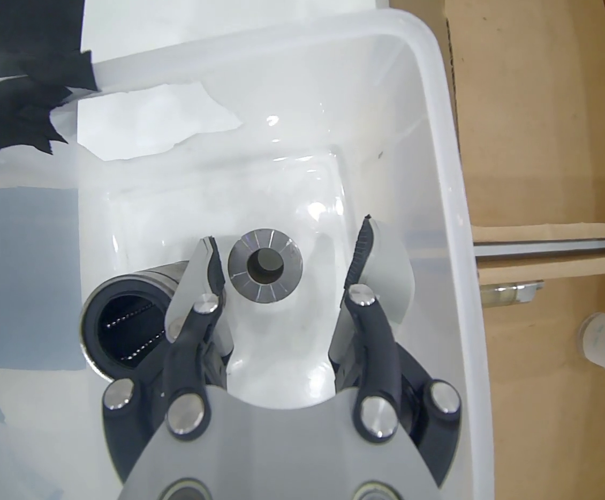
> How far apart are point (x=516, y=273) and the slotted metal sleeve near (x=265, y=272) in real space, point to point in centimetres? Answer in a sentence.
That's roughly 12.1 centimeters.
> What's the range from the camera to the bearing near (x=119, y=325) in centimetres? Answer in a sentence.
I'd say 12.3 centimeters.
> Please report the distance between the lens and point (x=142, y=346). Answer in centimetres. Tell me briefly.
Maybe 12.9 centimeters.
> Please tell me the depth of point (x=406, y=275) as seen from the camera. Answer in centimetres. Tell me briefly.
Estimated at 9.8 centimeters.
> the depth at point (x=130, y=244) in centimetres? Tell me briefly.
Somewhere near 17.4 centimeters.
> Can you tell how far the slotted metal sleeve near (x=265, y=272) is from the camera in centimetres? Tell me briefly.
Approximately 13.6 centimeters.
